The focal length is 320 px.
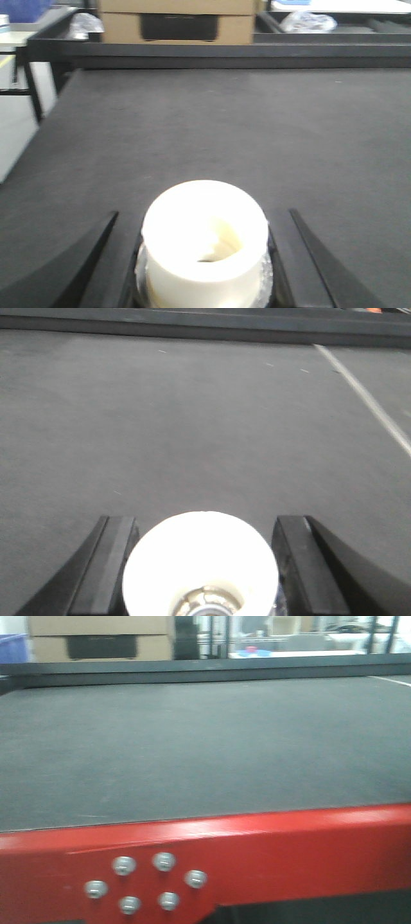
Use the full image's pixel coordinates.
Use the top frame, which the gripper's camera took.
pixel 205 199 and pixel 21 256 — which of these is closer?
pixel 205 199

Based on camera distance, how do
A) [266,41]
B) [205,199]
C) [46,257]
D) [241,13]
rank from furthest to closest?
[266,41] > [241,13] > [46,257] > [205,199]

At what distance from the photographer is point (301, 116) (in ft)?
2.506

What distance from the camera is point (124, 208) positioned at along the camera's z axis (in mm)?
500

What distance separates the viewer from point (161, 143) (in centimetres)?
65.6

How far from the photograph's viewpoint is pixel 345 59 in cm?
101.5

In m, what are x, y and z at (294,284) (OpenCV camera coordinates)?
(0.023, 0.034, 0.076)

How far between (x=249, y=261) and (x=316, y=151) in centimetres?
60.5

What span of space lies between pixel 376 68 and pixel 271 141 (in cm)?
59.8

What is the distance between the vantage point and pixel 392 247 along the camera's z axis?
1.447 feet

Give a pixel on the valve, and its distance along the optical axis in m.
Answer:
[204,256], 0.102 m

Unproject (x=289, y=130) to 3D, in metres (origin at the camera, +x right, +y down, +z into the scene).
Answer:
(0.203, -0.023, 0.710)

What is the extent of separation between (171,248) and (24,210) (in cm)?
49.1

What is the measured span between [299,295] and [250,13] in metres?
0.970

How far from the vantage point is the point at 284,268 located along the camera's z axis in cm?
8.2

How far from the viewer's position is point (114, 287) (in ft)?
0.257

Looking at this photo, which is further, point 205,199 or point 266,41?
point 266,41

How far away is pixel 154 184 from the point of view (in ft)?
1.799
